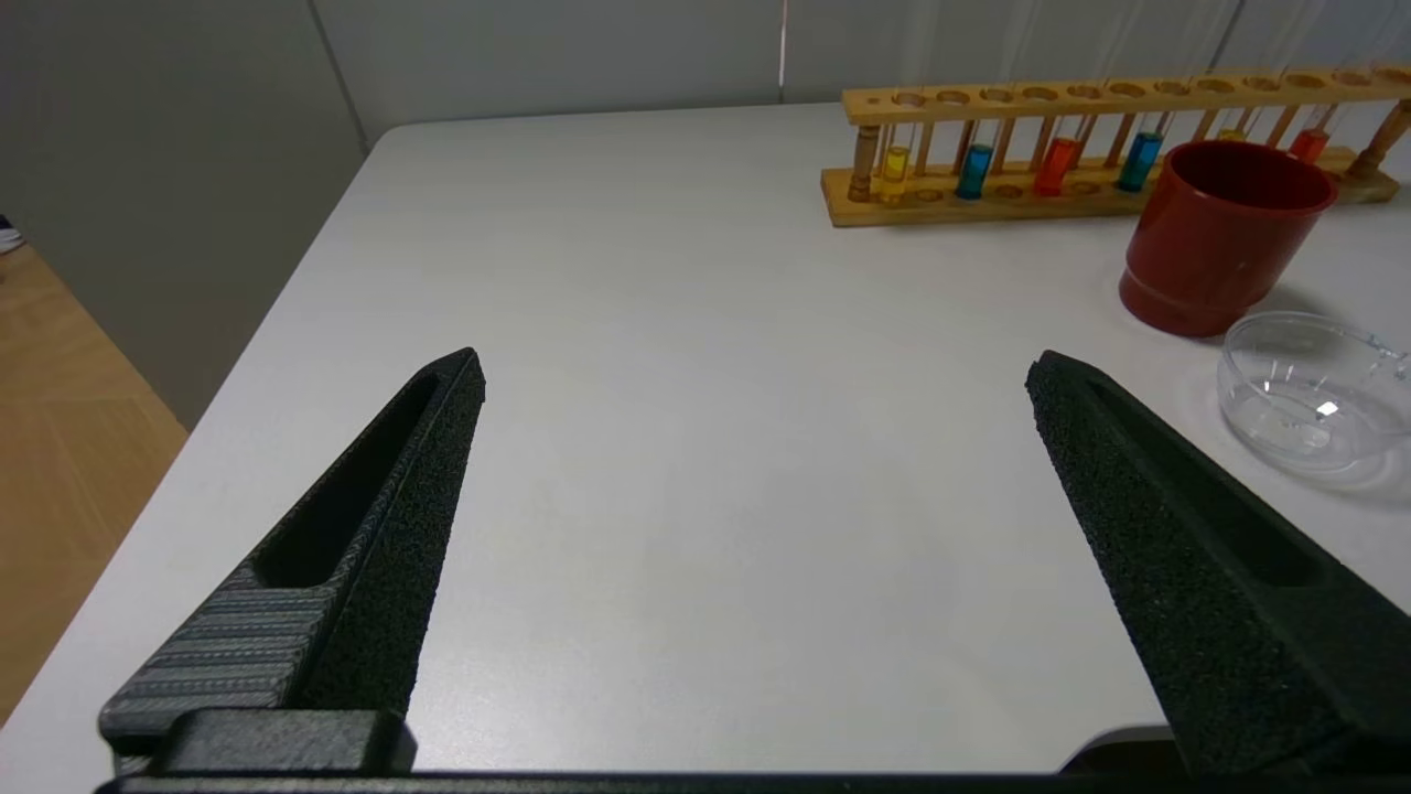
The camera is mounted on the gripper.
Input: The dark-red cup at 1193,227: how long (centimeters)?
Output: approx. 11.5 cm
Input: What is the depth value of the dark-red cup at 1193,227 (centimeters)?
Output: approx. 39.0 cm
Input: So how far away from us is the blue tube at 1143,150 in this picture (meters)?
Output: approx. 0.511 m
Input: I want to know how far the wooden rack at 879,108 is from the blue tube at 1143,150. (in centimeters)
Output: approx. 21.4 cm
